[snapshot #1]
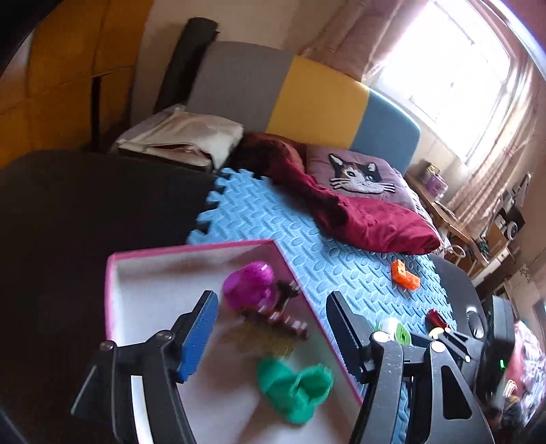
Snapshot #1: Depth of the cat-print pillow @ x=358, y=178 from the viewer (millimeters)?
703 millimetres
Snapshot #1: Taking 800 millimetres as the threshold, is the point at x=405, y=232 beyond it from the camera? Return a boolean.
false
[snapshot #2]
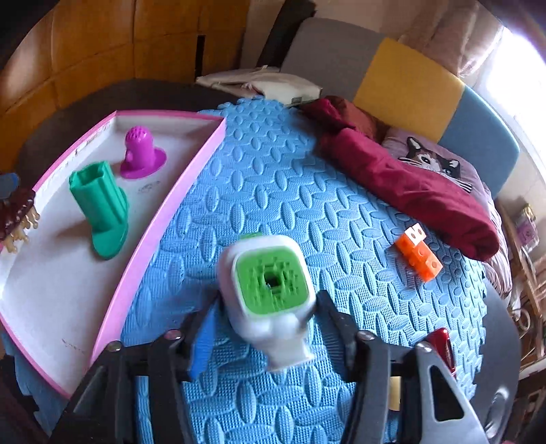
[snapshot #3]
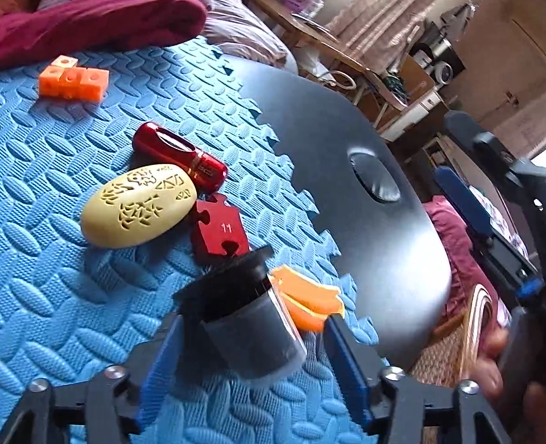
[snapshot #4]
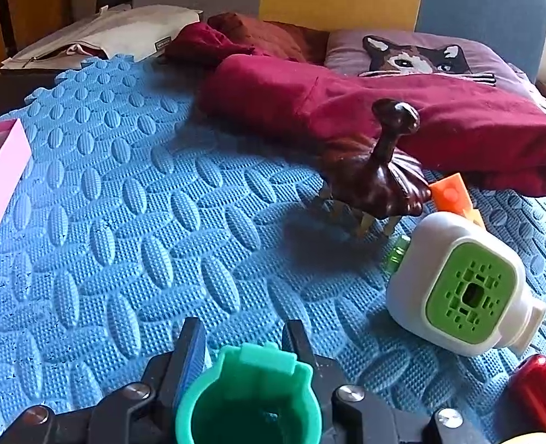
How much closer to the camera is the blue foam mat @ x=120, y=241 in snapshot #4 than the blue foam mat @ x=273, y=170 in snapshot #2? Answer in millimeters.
71 millimetres
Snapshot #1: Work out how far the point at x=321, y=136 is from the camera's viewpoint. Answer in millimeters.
826 millimetres
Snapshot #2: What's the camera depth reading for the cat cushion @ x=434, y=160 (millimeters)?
465 millimetres
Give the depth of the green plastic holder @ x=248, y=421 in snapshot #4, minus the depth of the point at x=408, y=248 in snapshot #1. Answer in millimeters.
-293 millimetres
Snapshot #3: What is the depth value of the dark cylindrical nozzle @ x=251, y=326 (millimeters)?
122 millimetres
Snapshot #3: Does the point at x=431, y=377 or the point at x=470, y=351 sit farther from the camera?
the point at x=431, y=377
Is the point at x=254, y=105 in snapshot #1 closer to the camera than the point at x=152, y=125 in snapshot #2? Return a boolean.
false
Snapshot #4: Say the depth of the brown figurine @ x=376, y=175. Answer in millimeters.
159 millimetres
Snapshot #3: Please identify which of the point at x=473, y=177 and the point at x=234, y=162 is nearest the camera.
the point at x=234, y=162
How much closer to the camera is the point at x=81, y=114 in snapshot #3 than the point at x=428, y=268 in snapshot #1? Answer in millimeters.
251 millimetres
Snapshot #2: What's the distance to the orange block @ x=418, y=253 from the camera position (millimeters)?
177 millimetres
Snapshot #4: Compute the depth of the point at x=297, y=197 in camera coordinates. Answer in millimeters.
194 millimetres
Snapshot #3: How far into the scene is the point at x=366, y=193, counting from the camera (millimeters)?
420 millimetres
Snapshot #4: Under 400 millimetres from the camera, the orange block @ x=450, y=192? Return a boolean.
true
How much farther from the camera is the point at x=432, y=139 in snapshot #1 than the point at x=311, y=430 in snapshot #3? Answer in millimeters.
885 millimetres
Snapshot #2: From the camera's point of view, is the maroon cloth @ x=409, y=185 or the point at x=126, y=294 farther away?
the maroon cloth @ x=409, y=185
